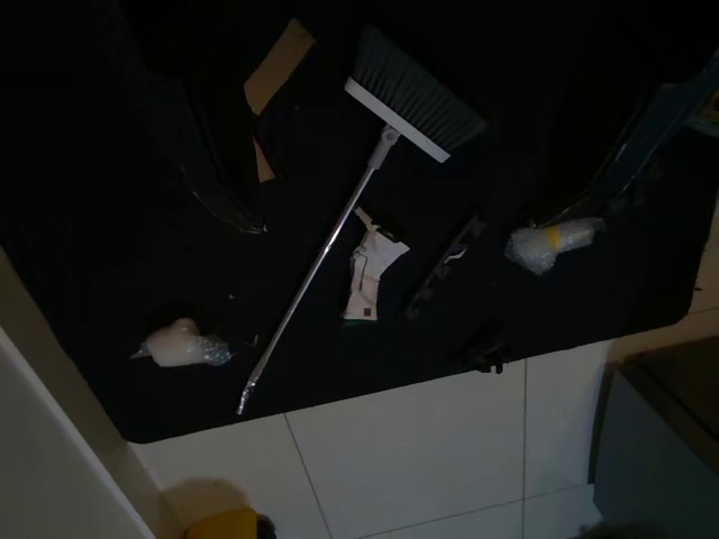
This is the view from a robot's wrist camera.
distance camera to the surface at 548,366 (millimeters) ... 832
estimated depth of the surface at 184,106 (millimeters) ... 66
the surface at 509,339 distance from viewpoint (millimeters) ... 771
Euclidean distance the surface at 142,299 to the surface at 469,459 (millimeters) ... 709
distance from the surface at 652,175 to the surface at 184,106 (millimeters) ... 707
